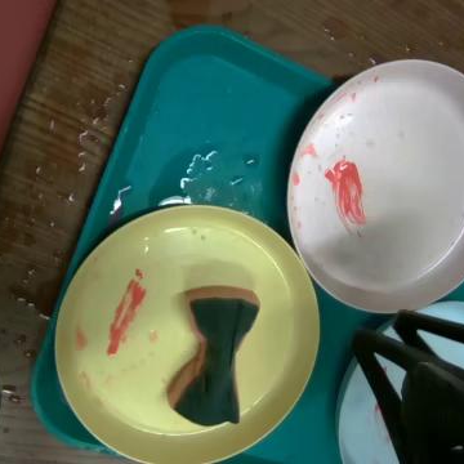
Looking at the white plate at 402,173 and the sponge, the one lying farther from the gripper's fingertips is the white plate.
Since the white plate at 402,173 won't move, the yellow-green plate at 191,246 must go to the right in the image to meet it.
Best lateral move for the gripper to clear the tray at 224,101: left.
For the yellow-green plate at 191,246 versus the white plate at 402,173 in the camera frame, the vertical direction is down.
